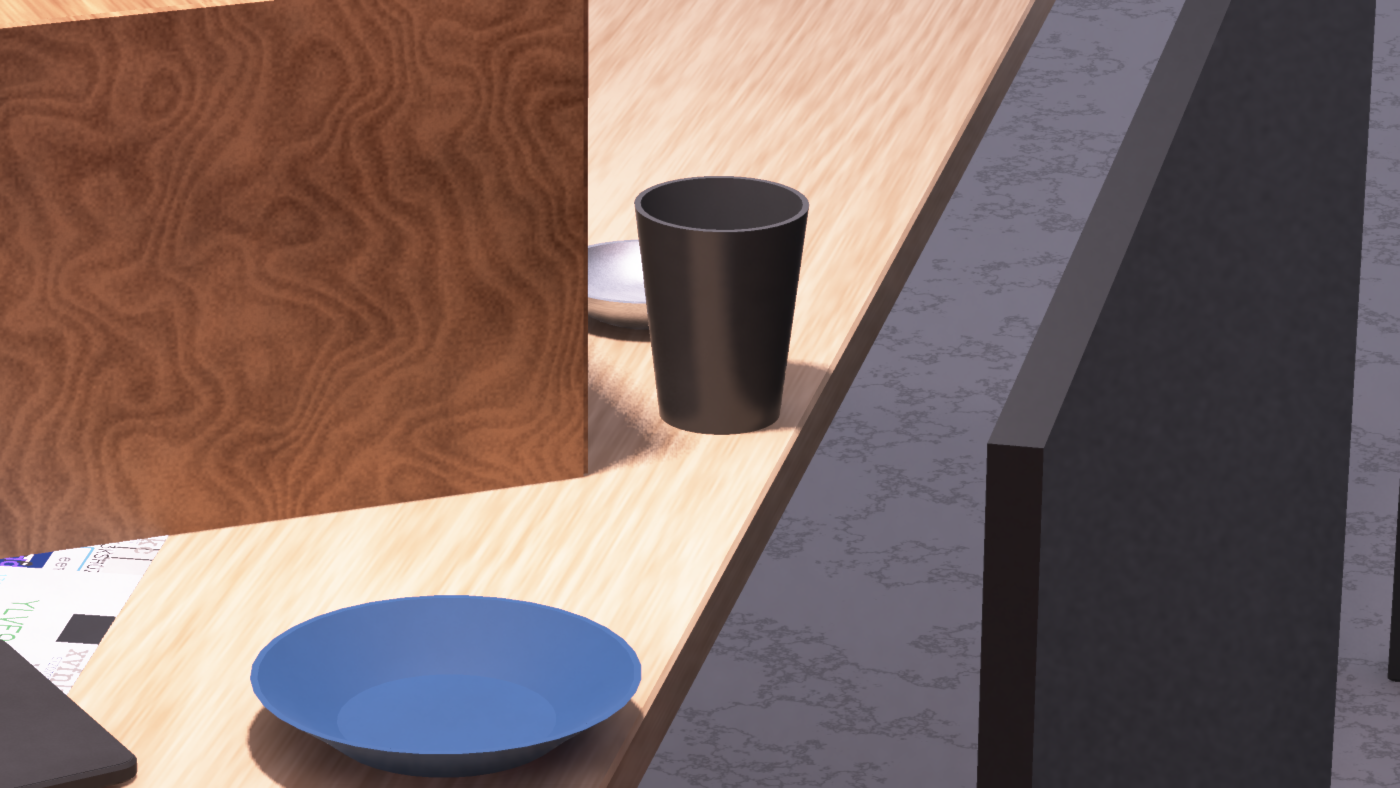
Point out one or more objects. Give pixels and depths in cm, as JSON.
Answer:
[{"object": "plate", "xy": [446, 681], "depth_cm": 209.8}]

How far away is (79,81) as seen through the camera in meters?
2.16

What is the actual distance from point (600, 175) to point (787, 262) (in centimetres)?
39.3

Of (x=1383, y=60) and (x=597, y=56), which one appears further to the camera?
(x=1383, y=60)

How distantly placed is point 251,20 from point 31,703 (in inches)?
12.54

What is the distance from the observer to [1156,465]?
7.098 ft

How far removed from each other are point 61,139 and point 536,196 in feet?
0.72

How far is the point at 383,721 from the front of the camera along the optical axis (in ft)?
6.76

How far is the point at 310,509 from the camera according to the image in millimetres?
2273

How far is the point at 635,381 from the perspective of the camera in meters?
2.44

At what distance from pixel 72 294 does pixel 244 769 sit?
0.27m

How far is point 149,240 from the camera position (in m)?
2.20

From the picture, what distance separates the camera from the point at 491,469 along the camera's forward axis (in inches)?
90.60

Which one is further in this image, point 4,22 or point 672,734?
point 672,734

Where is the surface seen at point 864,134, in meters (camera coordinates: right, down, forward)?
(0.090, -0.142, 2.796)

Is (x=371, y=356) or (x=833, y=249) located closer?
(x=371, y=356)

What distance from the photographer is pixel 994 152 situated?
519.6cm

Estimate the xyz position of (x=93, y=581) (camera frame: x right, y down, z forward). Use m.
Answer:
(-0.261, 0.081, 2.202)
